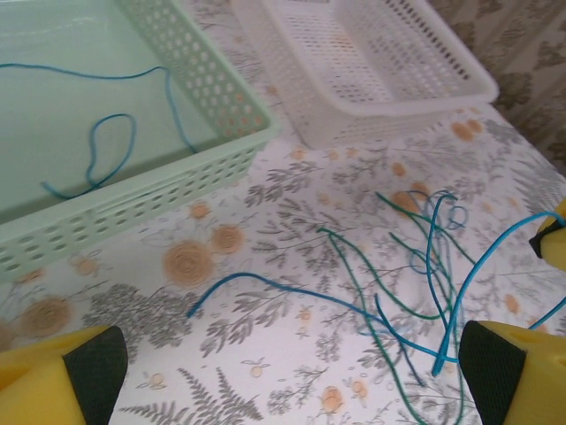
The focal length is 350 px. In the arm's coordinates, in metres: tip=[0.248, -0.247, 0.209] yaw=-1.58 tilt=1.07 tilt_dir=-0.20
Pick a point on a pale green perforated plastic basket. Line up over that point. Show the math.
Pale green perforated plastic basket: pixel (104, 37)
Where the gripper would land: (206, 403)
Gap right in the image ≈ -0.160 m
Gap up in the image ≈ 0.364 m
Image right, in the arm's axes = (cos(yaw), sin(yaw)) = (cos(-1.58), sin(-1.58)) = (-0.009, -1.000)
Image up, in the arm's axes = (-sin(yaw), cos(yaw)) = (1.000, -0.009)
Move = gap right × image right + gap up × image up = -0.160 × (-0.009, -1.000) + 0.364 × (1.000, -0.009) = (0.365, 0.157) m
New position = tip + move = (0.248, -0.247) + (0.365, 0.157) = (0.613, -0.090) m
Length of the move = √(0.365² + 0.157²) = 0.397 m
Lined up before the move (within 0.02 m)? 0.397 ≥ 0.02, so no
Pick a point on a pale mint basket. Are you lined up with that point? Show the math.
Pale mint basket: pixel (234, 119)
Where the gripper would land: (206, 403)
Gap right in the image ≈ -0.006 m (measured in the arm's xy plane; from this camera angle, the point appears right of the landing spot)
Gap up in the image ≈ 0.238 m
Image right, in the arm's axes = (cos(yaw), sin(yaw)) = (cos(-1.58), sin(-1.58)) = (-0.009, -1.000)
Image up, in the arm's axes = (-sin(yaw), cos(yaw)) = (1.000, -0.009)
Move = gap right × image right + gap up × image up = -0.006 × (-0.009, -1.000) + 0.238 × (1.000, -0.009) = (0.238, 0.004) m
New position = tip + move = (0.248, -0.247) + (0.238, 0.004) = (0.486, -0.243) m
Length of the move = √(0.238² + 0.004²) = 0.238 m
Lined up (within 0.02 m)? 0.238 ≥ 0.02, so no
